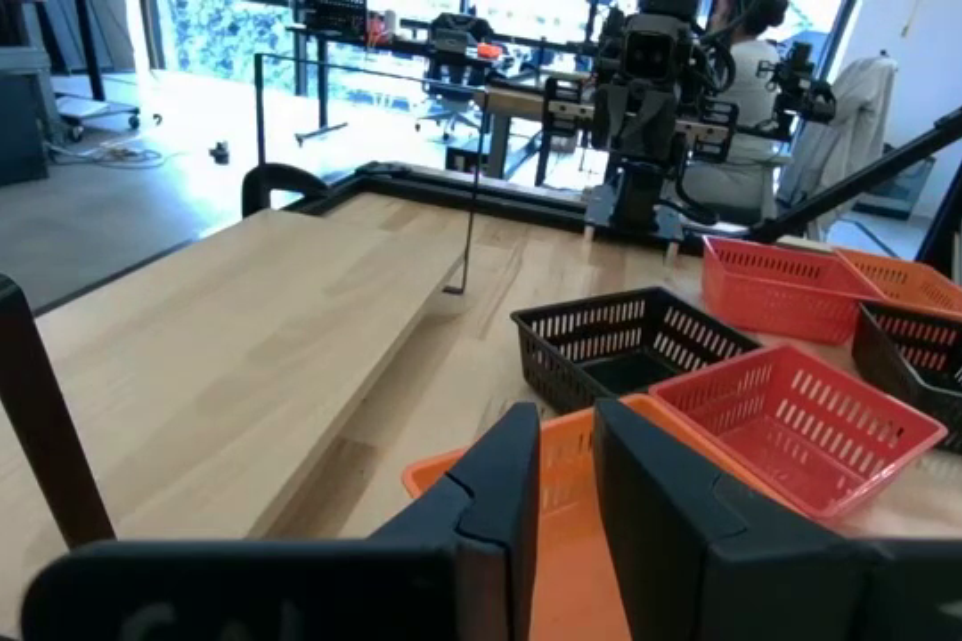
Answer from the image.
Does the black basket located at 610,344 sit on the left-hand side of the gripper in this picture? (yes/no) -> No
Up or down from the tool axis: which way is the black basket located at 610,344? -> Down
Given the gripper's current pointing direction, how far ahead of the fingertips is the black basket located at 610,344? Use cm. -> ~37.0 cm
